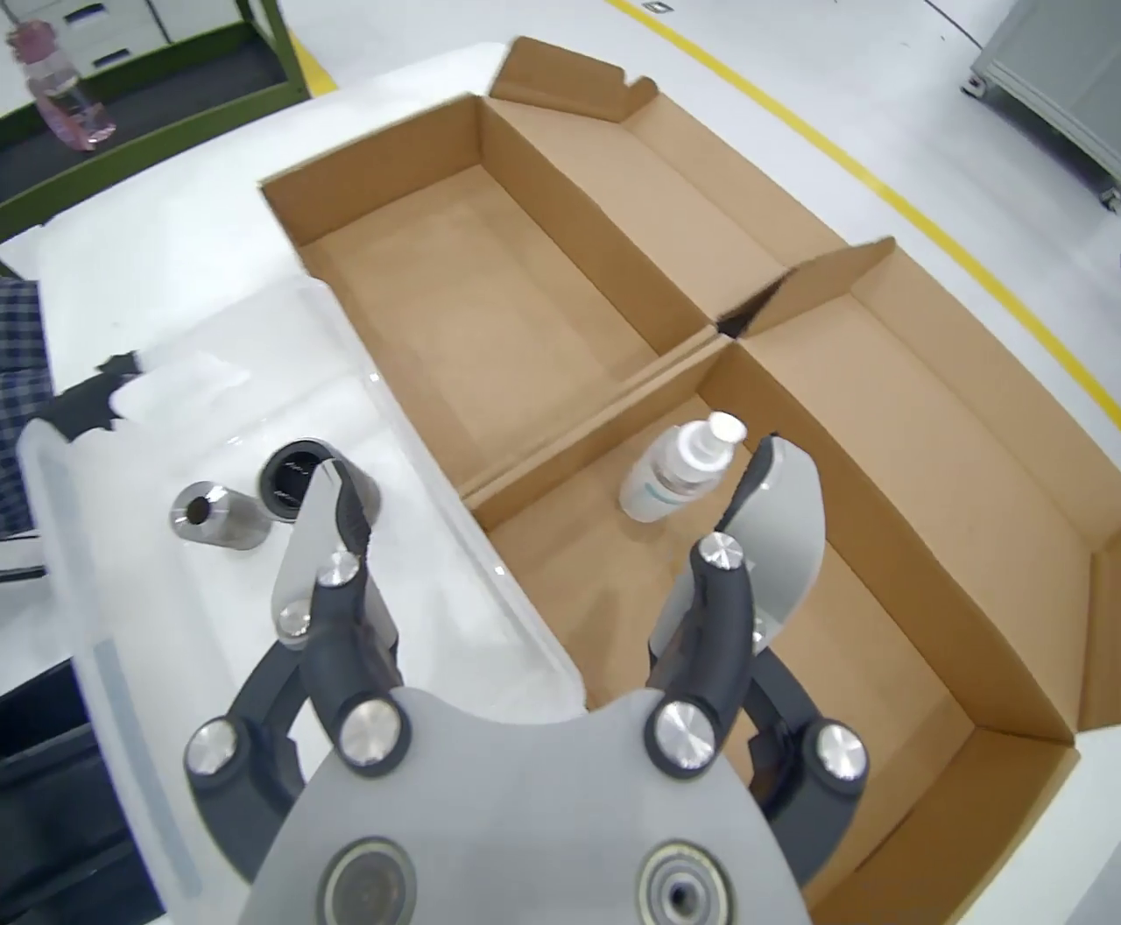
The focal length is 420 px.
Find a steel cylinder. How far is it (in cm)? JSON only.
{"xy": [215, 515], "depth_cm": 25.0}
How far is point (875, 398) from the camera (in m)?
0.296
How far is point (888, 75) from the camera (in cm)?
155.0
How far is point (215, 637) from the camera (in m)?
0.269
